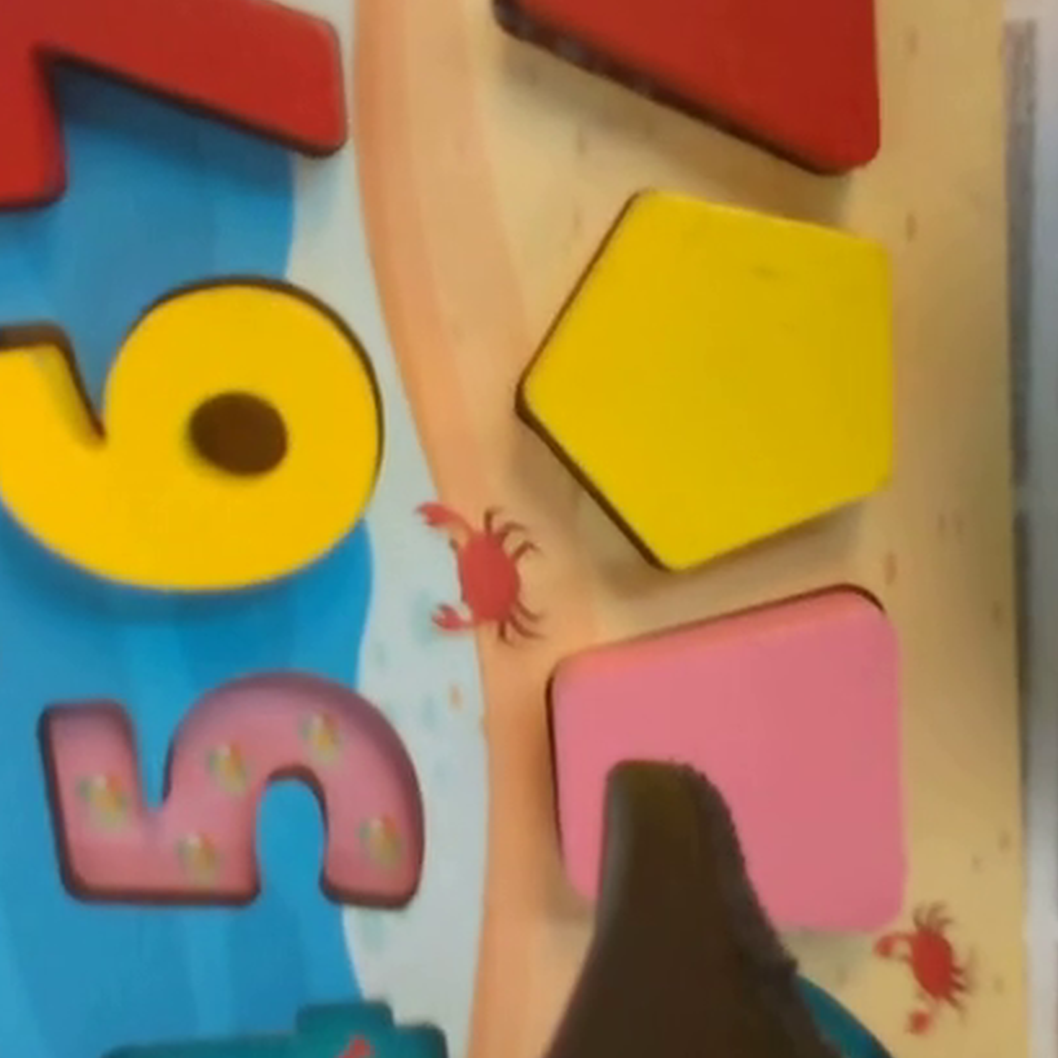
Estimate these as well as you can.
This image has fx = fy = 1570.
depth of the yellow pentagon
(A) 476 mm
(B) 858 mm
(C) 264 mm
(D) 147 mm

D

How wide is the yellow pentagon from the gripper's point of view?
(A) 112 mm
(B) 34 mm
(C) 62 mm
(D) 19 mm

B

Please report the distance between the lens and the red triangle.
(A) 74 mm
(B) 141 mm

B

